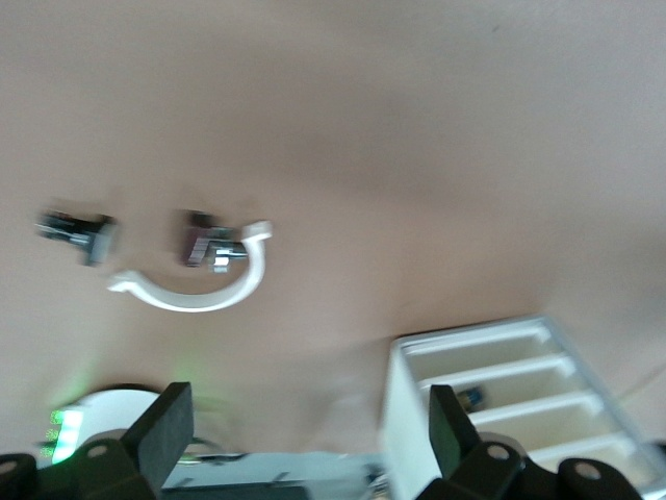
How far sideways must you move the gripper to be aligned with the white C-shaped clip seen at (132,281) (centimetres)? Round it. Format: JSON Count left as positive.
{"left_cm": 23}
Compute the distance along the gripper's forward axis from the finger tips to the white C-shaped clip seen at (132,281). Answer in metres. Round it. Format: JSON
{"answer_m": 0.31}
